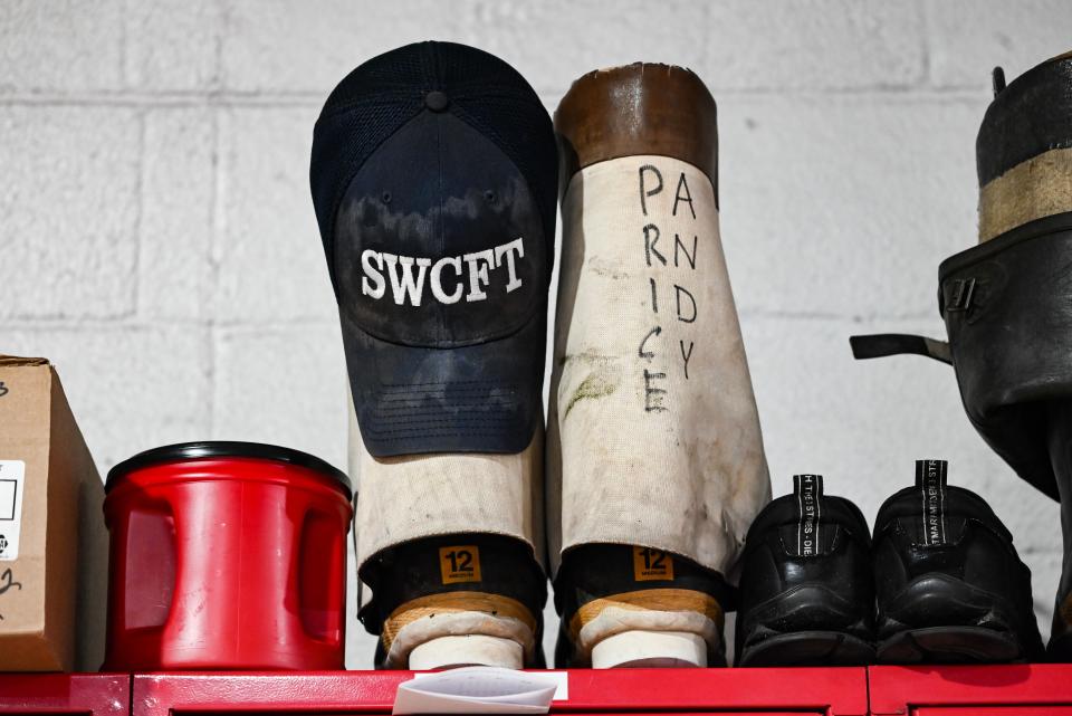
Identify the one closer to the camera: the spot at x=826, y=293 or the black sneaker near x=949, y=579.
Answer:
the black sneaker near x=949, y=579
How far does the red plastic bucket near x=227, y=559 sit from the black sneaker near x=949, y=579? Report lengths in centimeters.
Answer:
47 cm
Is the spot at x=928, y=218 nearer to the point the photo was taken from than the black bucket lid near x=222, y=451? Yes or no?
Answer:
no
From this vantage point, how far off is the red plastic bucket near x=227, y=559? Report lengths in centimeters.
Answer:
156 cm
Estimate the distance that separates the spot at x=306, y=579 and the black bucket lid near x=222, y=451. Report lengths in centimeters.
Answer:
11 cm
